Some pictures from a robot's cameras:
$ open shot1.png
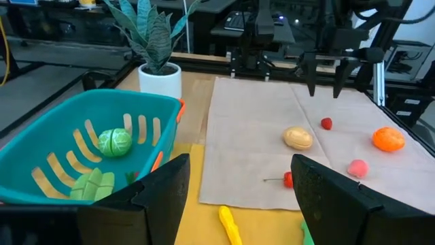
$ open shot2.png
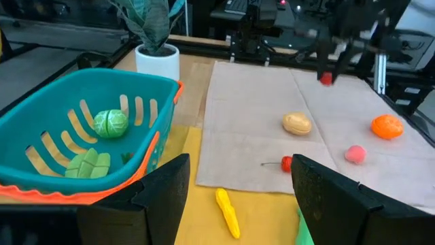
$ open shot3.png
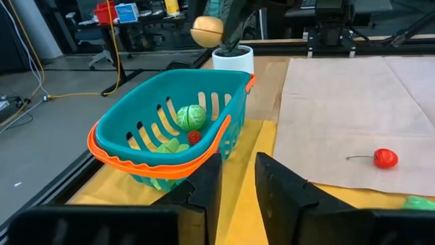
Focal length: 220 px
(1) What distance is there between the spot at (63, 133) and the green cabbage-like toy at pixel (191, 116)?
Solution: Around 2.207 metres.
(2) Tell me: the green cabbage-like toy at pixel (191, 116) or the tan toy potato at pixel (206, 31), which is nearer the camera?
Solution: The tan toy potato sits closer.
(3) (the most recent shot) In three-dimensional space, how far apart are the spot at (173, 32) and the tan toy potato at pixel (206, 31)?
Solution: Straight line: 3.584 metres.
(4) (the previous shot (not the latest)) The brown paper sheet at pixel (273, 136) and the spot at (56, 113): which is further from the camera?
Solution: The brown paper sheet at pixel (273, 136) sits farther back.
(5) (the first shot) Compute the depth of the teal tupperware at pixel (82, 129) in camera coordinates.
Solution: Roughly 0.337 metres.
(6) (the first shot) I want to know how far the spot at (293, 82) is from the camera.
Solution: I'd estimate 0.692 metres.
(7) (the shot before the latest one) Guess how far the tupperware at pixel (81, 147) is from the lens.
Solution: About 0.331 metres from the camera.
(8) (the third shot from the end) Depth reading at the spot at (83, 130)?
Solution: Approximately 0.338 metres.
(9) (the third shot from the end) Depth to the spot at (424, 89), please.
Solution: Looks like 0.676 metres.
